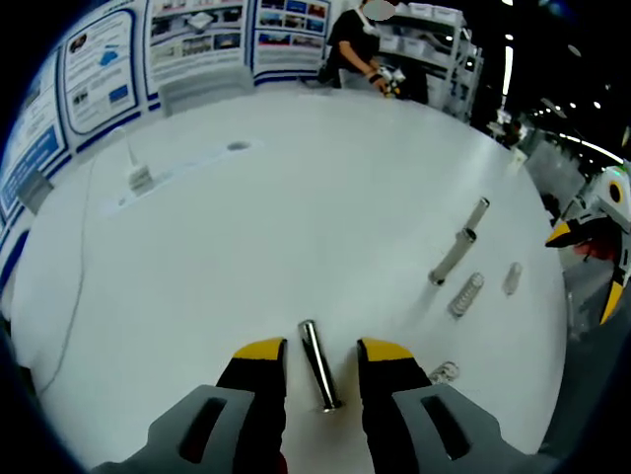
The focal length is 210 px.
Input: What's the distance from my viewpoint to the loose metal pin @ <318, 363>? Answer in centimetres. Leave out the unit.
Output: 10.9
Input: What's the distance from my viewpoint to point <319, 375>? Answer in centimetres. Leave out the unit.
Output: 10.5
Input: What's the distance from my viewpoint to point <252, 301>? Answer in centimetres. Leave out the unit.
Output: 13.9
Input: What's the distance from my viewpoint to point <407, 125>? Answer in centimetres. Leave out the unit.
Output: 52.4
